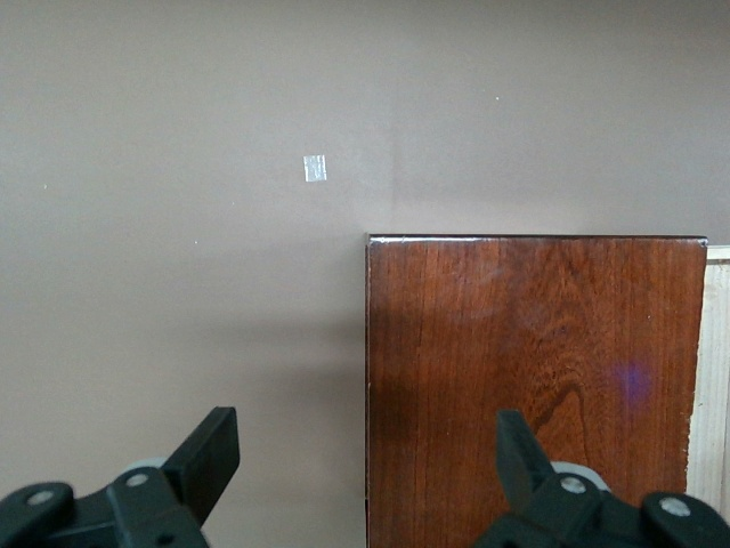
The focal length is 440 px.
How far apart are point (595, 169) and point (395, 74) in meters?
0.263

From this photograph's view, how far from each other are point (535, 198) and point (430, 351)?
0.962 feet

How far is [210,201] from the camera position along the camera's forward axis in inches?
20.42

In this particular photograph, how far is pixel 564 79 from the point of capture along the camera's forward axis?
0.512 meters

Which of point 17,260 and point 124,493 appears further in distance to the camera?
point 17,260

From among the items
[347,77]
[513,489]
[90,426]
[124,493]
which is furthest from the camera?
[90,426]

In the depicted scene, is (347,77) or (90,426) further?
(90,426)

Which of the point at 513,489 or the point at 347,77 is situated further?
the point at 347,77

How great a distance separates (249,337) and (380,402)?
0.259 meters

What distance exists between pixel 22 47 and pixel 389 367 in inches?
21.54

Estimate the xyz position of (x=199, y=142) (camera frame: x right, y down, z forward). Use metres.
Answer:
(-0.197, -0.159, 0.511)

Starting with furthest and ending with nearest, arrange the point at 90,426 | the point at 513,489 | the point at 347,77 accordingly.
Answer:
the point at 90,426, the point at 347,77, the point at 513,489

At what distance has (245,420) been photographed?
0.549 meters

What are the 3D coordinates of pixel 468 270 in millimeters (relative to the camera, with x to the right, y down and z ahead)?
(73, -7, 322)

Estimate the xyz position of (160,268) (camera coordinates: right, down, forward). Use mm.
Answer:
(-249, -12, 526)

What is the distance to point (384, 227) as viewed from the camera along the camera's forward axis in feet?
1.729

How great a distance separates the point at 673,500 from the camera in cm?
9.6

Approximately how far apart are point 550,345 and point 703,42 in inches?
17.65

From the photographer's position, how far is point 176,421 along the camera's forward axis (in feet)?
1.797

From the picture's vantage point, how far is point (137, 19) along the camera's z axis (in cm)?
49.4

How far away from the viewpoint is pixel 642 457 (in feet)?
1.130

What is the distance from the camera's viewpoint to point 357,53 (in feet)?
1.652
